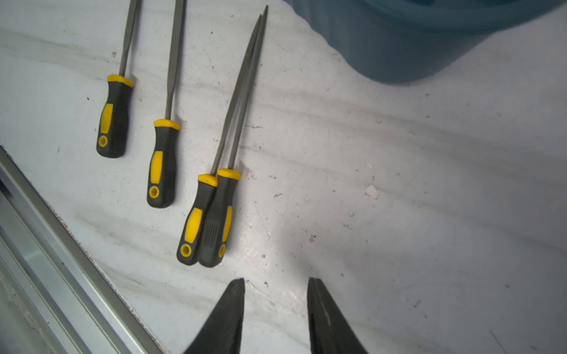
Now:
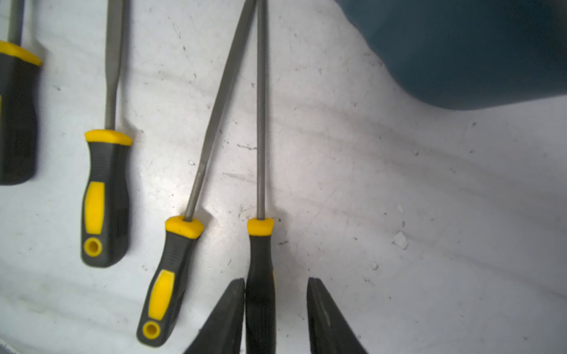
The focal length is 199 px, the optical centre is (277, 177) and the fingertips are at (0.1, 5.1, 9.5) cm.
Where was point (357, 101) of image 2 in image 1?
[329, 87]
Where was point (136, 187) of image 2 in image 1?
[180, 158]
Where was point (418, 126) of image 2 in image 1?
[379, 100]
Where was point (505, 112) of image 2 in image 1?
[452, 82]
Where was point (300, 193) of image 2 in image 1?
[289, 157]
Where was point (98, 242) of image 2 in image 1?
[157, 189]
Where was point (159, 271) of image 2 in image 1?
[192, 209]
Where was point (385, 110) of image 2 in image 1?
[351, 91]
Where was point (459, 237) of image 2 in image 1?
[424, 188]
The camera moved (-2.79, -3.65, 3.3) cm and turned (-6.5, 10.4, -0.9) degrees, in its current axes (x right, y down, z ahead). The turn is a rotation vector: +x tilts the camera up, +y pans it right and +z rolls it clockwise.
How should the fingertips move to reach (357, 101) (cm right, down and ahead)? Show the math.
Match in image 1: (329, 87)
Lens distortion: small
Without the rotation = (329, 87) rotated by (6.5, -10.4, 0.9) degrees = (295, 62)
Parallax in x = 295 - 357 = -62 px
Pixels from centre = 295 - 277 = 18 px
Depth = (focal length × move right - pixels from centre × move ahead) / parallax = (199 × (-2.79) - 18 × 3.3) / (-62) = (-555.21 - 59.4) / (-62) = -614.61 / (-62) = 9.9 cm
Right of the camera ≈ 4.0 cm
Down from the camera ≈ -3.5 cm
Offset = (right, down, depth) - fingertips = (4.0, -3.5, 9.9) - (0.1, 5.1, 9.5) = (3.9, -8.6, 0.4) cm
Is that point where the fingertips would close? no
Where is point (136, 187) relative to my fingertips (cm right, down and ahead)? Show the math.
Match in image 1: (180, 158)
Lens distortion: small
Without the rotation = (180, 158) rotated by (6.5, -10.4, 0.9) degrees = (128, 129)
Parallax in y = 129 - 187 = -58 px
Pixels from centre = 129 - 177 = -48 px
Depth = (focal length × move down - pixels from centre × move ahead) / parallax = (199 × (-3.65) - (-48) × 3.3) / (-58) = (-726.35 - (-158.4)) / (-58) = -567.95 / (-58) = 9.8 cm
Right of the camera = (x - centre x) × depth / focal length = (136 - 277) × 9.8 / 199 = -6.9 cm
Down from the camera = (y - centre y) × depth / focal length = (187 - 177) × 9.8 / 199 = 0.5 cm
Offset = (right, down, depth) - fingertips = (-6.9, 0.5, 9.8) - (0.1, 5.1, 9.5) = (-7.0, -4.6, 0.3) cm
Is that point where the fingertips would close? no
